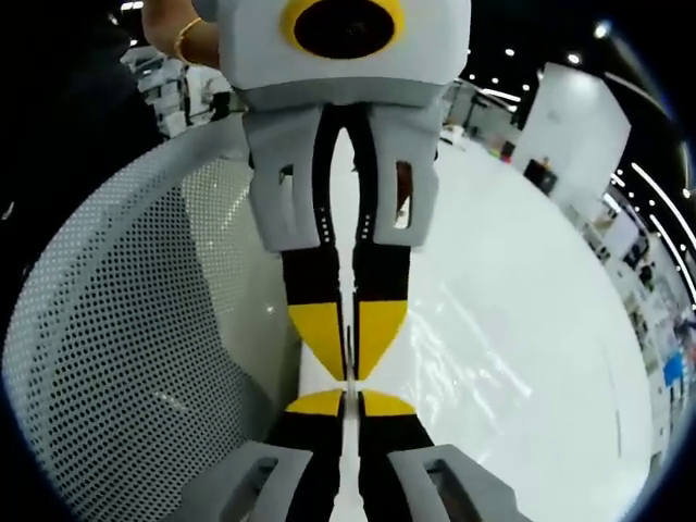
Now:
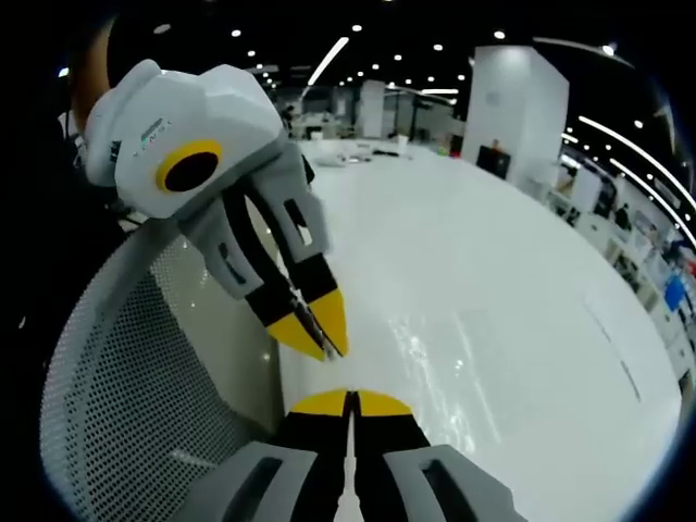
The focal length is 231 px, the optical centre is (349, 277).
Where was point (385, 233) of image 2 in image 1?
[435, 222]
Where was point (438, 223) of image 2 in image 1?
[486, 226]
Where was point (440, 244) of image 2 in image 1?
[486, 248]
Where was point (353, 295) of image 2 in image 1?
hidden
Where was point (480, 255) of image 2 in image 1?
[519, 270]
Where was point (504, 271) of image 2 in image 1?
[537, 293]
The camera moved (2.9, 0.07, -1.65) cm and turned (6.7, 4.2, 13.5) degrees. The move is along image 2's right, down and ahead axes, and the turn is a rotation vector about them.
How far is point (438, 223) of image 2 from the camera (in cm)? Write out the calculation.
Same point in image 1: (486, 226)
Lens distortion: too large to triangulate
Estimated depth: about 38.3 cm
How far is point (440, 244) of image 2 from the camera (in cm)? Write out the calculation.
Same point in image 1: (486, 248)
Lens distortion: too large to triangulate
Estimated depth: about 33.7 cm
